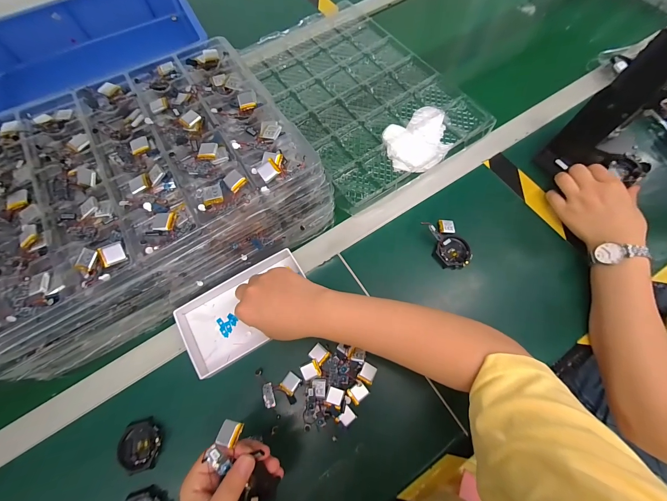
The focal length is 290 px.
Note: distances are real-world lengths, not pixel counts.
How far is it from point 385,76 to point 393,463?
0.639m

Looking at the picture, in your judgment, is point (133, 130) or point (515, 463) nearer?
point (515, 463)

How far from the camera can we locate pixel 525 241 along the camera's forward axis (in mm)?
442

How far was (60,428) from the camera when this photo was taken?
1.191ft

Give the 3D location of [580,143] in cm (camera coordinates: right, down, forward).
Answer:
(36.9, -15.9, 43.0)

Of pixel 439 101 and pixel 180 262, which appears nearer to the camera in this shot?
pixel 180 262

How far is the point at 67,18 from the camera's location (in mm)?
592

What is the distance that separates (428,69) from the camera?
54.4 cm

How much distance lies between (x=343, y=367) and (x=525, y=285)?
286mm

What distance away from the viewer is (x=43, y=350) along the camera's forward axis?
319mm

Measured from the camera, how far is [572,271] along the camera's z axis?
41.5 cm

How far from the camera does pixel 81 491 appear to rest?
37.9 centimetres

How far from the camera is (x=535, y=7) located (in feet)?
2.665

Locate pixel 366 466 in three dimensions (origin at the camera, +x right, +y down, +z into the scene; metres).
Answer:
(0.043, 0.279, 0.373)

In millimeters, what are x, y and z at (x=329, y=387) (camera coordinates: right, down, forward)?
(-5, 172, 363)

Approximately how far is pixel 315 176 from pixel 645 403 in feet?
1.447

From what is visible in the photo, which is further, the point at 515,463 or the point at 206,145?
the point at 206,145

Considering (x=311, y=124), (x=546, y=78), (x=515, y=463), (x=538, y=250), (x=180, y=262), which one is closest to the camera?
(x=515, y=463)

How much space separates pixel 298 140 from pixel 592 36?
0.889m

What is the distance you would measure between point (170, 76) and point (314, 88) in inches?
9.82

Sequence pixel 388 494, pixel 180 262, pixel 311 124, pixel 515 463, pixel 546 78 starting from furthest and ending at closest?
1. pixel 546 78
2. pixel 311 124
3. pixel 388 494
4. pixel 180 262
5. pixel 515 463

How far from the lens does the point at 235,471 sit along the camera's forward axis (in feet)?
0.826

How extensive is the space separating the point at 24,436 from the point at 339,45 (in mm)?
806
